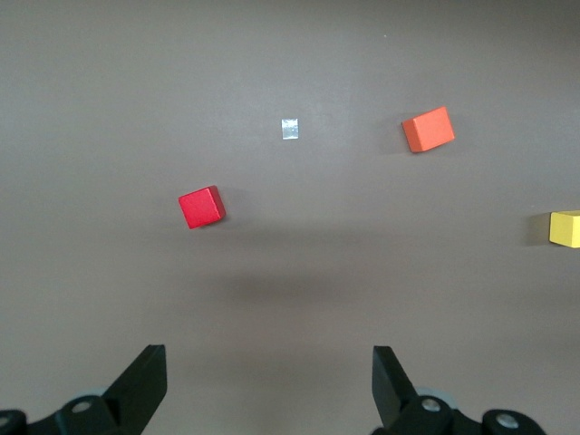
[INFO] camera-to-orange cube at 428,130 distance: 50 cm
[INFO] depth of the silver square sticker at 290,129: 54 cm
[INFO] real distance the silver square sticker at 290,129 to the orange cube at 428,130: 20 cm
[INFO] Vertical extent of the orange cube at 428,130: 5 cm
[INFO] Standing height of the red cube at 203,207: 5 cm
